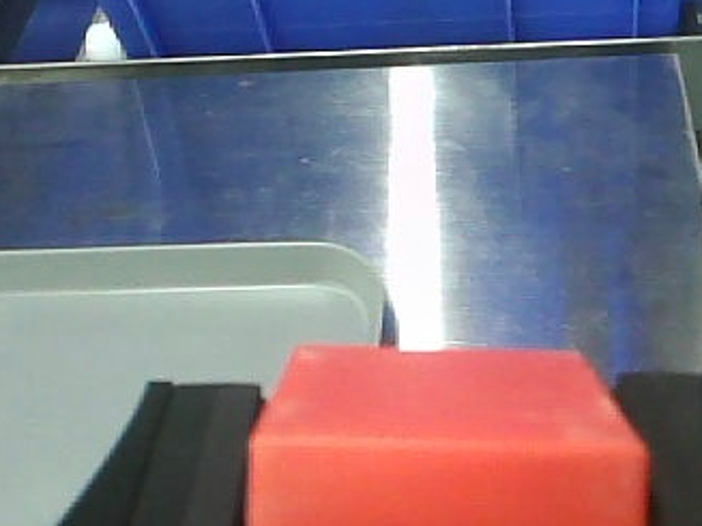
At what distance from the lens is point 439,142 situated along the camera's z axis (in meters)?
0.490

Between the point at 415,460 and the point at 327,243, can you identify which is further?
the point at 327,243

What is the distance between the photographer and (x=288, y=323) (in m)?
0.430

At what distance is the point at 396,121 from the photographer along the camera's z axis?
0.504m

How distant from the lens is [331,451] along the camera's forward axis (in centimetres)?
9.1

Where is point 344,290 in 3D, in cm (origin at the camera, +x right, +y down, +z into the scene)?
(-0.2, 1.1, 43.2)

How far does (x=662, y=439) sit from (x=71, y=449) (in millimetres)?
335

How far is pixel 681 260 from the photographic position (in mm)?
410

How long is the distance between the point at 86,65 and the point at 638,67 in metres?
0.291

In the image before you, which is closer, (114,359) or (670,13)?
(114,359)

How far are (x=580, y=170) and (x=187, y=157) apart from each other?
0.184 metres

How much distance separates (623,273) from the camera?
1.344 feet

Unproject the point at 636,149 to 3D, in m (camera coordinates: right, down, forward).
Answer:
(0.126, -0.050, 0.459)

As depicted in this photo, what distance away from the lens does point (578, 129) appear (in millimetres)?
474

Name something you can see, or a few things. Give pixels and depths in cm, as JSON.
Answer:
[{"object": "red block", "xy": [441, 522], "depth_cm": 9.1}]

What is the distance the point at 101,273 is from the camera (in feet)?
1.489

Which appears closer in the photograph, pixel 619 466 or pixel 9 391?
pixel 619 466
